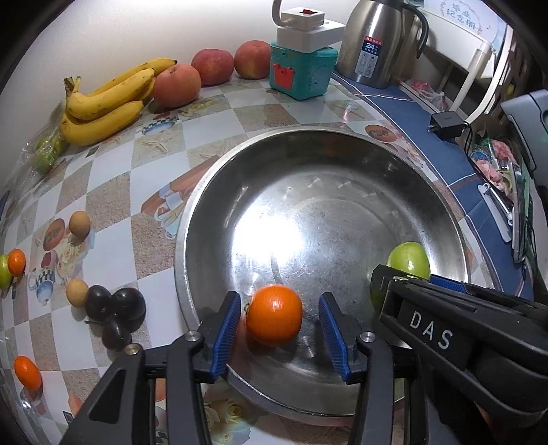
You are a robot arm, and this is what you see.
### Tell which is farther away: the point at 369,190 or the point at 332,246.
the point at 369,190

### Please tell me the depth of the point at 244,111 as seen from the camera.
about 22.9 cm

### What is the distance between the camera and the point at 320,132?
about 17.4 cm

### The point at 283,304 and the point at 359,78: which of them is farther from the lens?
the point at 359,78

### For this image, determine the depth of the point at 293,161.
about 18.2 cm

### I'm wondering how far the point at 244,111 is from the point at 283,304.
about 23.8 cm

